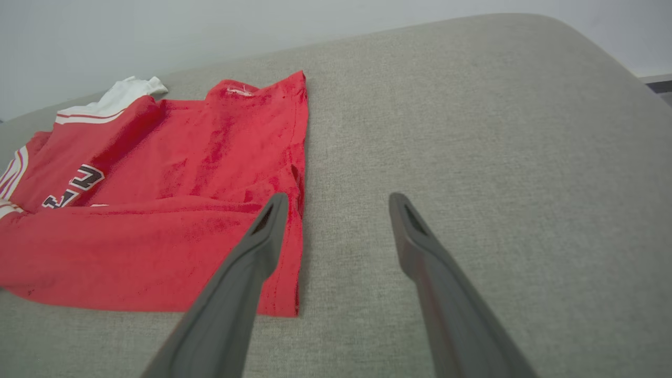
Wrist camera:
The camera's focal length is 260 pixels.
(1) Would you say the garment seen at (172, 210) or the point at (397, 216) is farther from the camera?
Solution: garment seen at (172, 210)
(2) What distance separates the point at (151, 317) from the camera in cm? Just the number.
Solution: 17.6
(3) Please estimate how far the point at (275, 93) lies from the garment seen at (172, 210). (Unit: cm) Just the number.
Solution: 15.8
